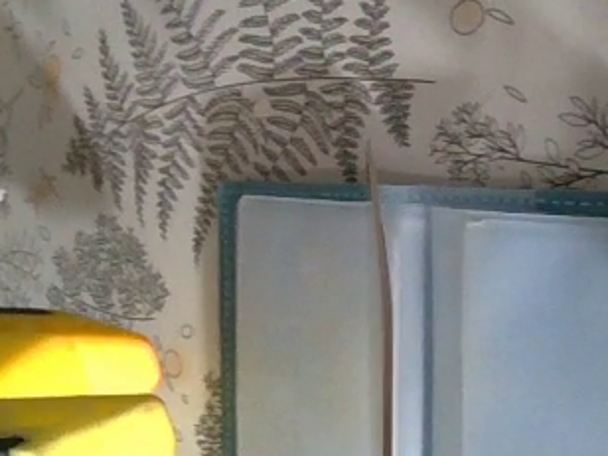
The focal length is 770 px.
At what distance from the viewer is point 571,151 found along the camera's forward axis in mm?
151

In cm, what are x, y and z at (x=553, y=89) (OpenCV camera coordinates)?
(5.1, -2.8, 15.3)

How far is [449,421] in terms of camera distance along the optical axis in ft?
0.538

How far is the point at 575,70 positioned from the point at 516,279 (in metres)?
0.043

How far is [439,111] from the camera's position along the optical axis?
6.80 inches

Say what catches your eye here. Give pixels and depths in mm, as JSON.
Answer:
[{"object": "thin pale credit card", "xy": [387, 383], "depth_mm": 171}]

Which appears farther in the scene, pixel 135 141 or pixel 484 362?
pixel 135 141

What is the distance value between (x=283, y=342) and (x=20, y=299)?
0.162m

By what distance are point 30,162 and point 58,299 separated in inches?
2.14

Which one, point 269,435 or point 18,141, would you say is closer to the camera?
point 269,435

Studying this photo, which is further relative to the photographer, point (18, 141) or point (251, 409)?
point (18, 141)

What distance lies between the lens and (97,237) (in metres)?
0.276

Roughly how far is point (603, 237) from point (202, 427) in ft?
0.479

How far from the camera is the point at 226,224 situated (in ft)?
0.719

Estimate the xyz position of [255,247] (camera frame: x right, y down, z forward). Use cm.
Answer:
(-1.2, 0.5, 20.2)

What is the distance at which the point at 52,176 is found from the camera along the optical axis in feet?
0.970

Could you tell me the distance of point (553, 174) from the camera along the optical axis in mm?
154

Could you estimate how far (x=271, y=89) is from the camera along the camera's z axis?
21.1cm
